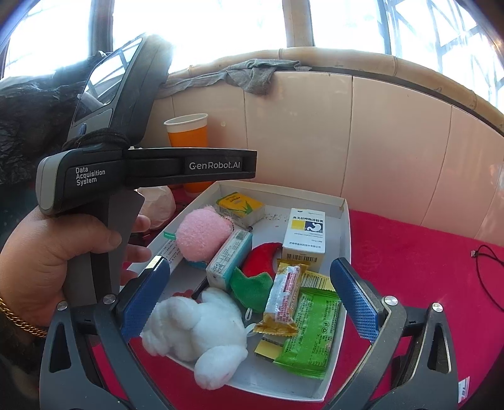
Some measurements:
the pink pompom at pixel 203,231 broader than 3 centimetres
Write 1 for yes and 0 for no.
1
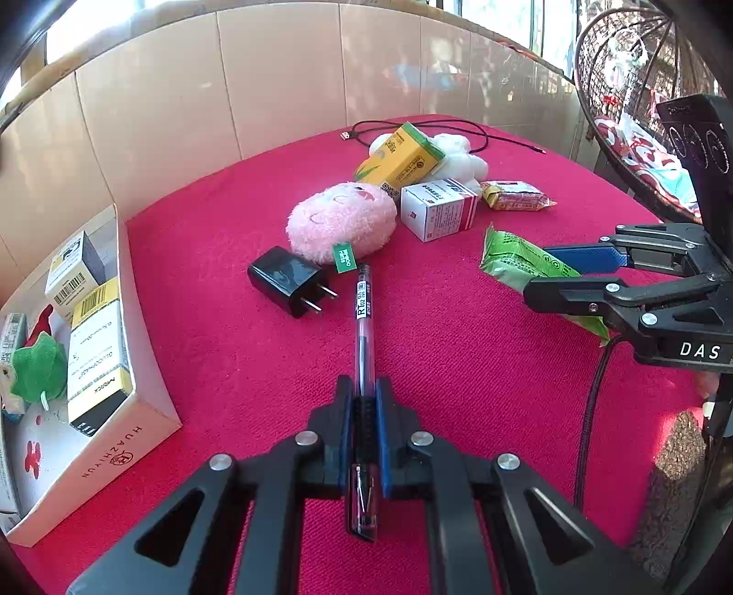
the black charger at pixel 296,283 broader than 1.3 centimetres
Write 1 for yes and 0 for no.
1
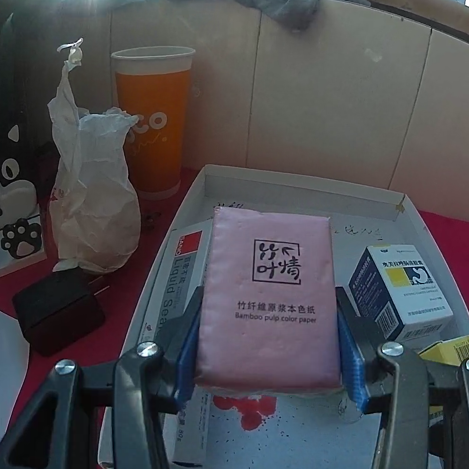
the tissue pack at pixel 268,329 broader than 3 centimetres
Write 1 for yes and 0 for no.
1
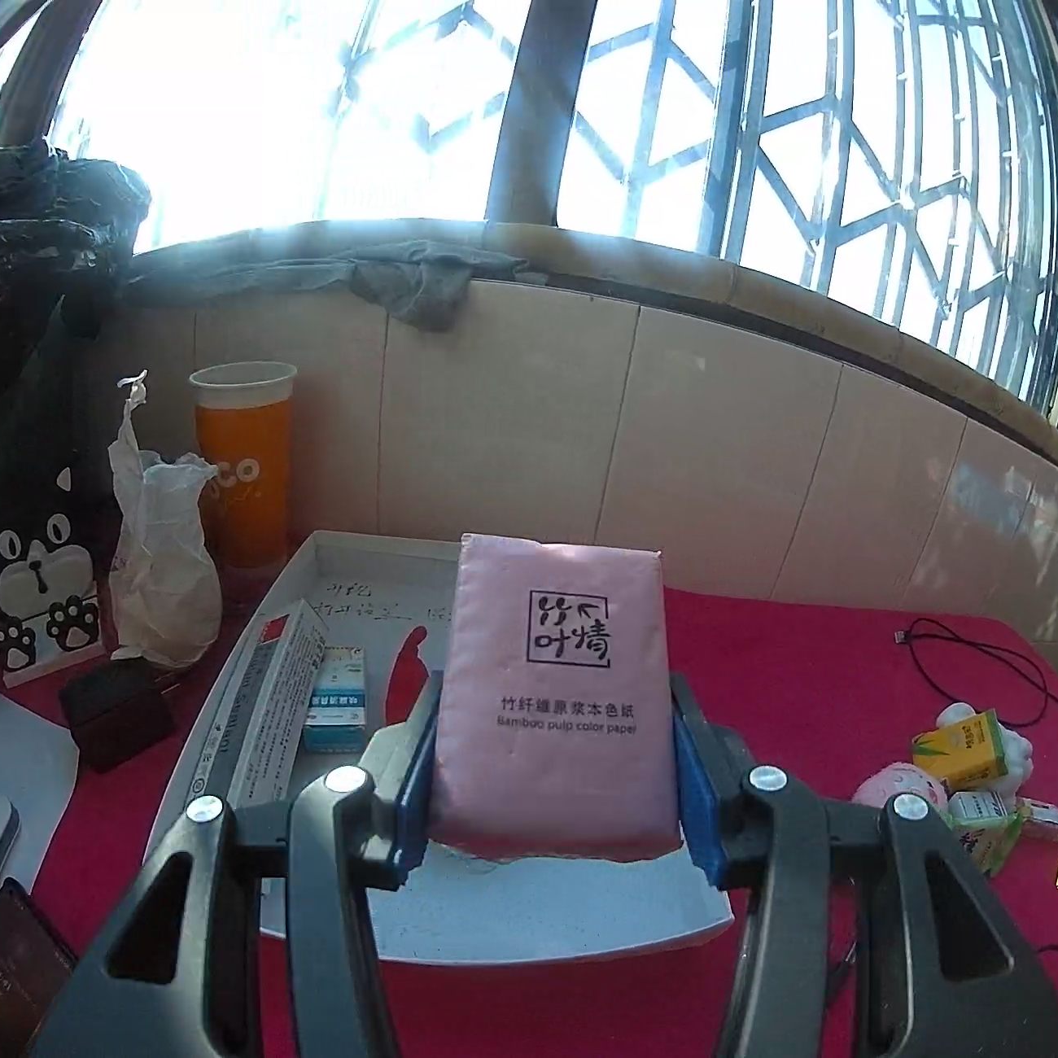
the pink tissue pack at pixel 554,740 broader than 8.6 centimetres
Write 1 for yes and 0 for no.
0
